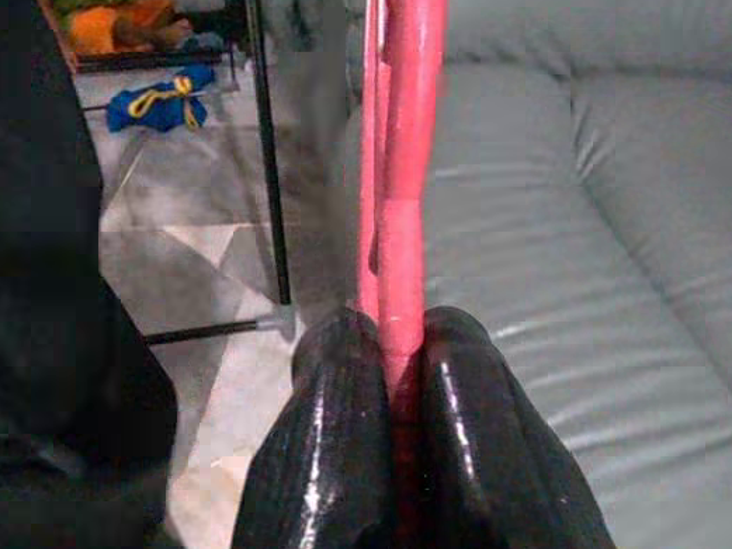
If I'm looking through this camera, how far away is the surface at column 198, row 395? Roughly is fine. 0.81 m or so.
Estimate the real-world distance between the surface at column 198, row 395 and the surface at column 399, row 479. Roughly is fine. I get 0.79 m.
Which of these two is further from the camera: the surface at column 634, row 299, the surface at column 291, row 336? The surface at column 291, row 336 is the farther one.
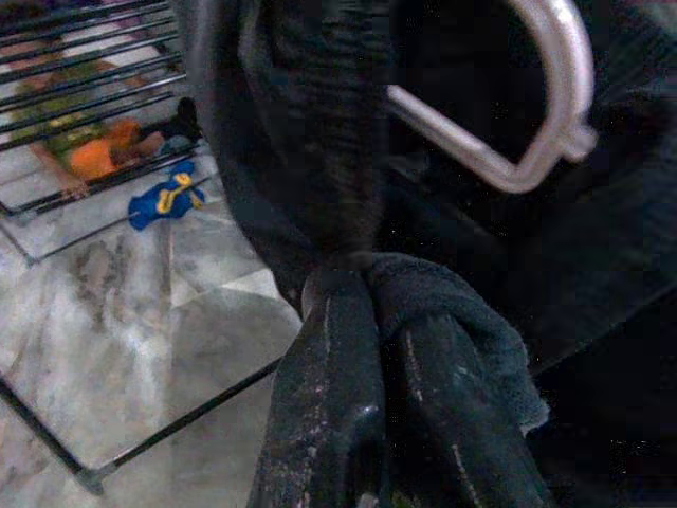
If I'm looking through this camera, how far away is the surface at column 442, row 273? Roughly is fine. 0.08 m or so.
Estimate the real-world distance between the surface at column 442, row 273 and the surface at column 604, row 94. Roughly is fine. I get 0.07 m.
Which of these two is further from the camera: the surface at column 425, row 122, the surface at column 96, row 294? The surface at column 96, row 294 is the farther one.
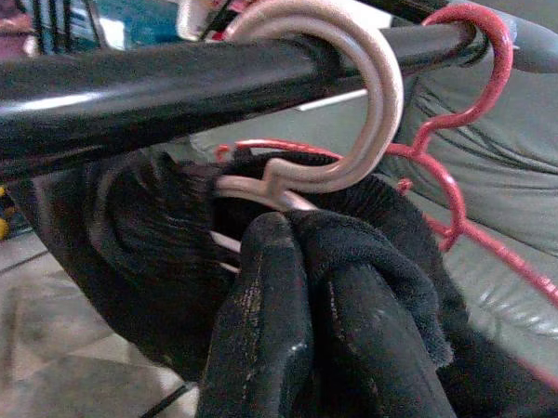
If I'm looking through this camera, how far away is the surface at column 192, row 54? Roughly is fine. 0.09 m or so.
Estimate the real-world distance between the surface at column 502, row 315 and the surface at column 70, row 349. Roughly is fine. I get 0.89 m.
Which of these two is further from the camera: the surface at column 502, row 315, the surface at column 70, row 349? The surface at column 70, row 349 is the farther one.
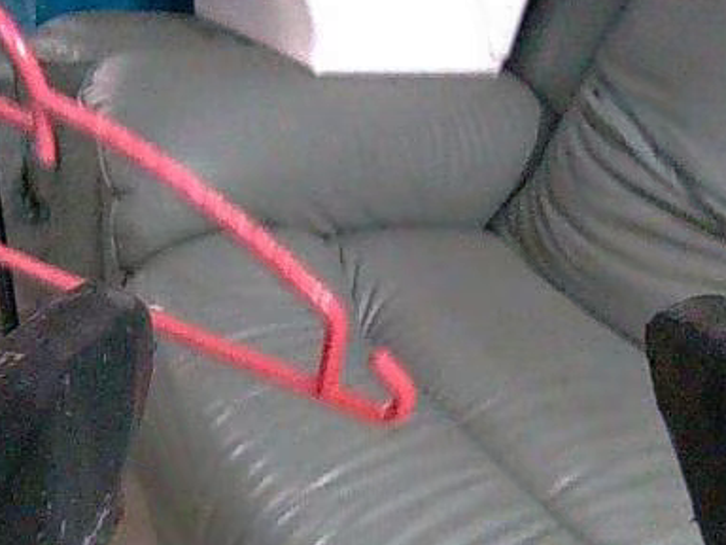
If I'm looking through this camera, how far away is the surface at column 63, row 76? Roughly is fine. 0.79 m or so.
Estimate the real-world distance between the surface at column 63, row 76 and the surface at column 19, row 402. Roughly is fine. I get 0.81 m.
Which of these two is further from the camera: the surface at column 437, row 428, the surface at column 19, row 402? The surface at column 437, row 428 is the farther one.
